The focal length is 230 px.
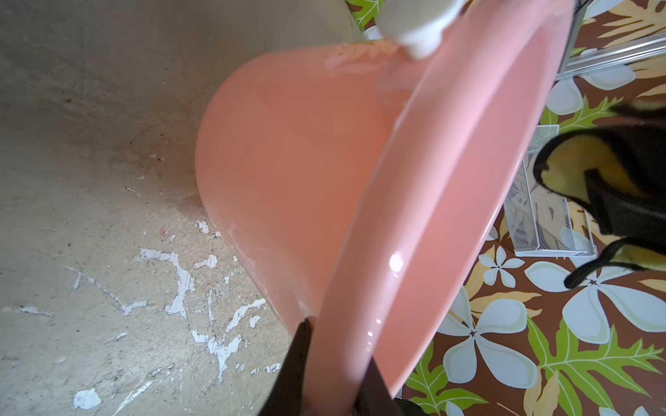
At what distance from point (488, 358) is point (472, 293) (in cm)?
14.5

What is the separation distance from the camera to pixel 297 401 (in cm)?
5.6

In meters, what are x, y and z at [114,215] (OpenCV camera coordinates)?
(-0.168, 0.008, 0.181)

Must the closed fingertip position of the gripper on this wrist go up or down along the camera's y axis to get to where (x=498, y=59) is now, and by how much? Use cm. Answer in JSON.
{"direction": "up", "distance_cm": 7.8}

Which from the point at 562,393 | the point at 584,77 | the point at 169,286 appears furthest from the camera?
the point at 584,77

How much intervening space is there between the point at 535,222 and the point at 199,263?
742mm

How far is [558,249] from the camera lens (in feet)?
1.826

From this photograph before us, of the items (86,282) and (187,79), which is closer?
(86,282)

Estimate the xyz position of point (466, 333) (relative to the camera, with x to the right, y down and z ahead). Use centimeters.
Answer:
(36.7, 32.6, 62.8)

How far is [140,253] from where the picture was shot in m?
0.194

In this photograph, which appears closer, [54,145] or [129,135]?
[54,145]

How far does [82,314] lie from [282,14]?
38.5 cm

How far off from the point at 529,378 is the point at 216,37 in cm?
85.4

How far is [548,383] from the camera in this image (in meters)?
0.524

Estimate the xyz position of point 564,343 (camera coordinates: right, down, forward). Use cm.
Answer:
(52.7, 29.2, 52.4)

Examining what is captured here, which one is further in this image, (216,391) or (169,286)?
(216,391)

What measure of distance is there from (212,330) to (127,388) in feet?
0.229

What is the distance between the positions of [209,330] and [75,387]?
0.093 metres

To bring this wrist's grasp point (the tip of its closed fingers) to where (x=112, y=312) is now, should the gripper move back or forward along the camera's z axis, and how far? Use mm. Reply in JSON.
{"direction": "forward", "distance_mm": 84}

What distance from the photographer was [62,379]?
15.8 cm

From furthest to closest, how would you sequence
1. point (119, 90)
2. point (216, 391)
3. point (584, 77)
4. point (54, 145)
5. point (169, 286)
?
point (584, 77), point (216, 391), point (169, 286), point (119, 90), point (54, 145)

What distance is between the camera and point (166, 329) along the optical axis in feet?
0.683

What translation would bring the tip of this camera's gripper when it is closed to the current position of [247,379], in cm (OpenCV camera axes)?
(-9.8, 14.2, 17.9)

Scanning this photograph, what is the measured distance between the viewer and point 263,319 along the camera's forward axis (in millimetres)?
294

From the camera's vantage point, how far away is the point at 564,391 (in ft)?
1.668

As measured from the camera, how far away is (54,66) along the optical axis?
0.158 metres

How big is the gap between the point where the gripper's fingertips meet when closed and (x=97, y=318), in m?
0.192
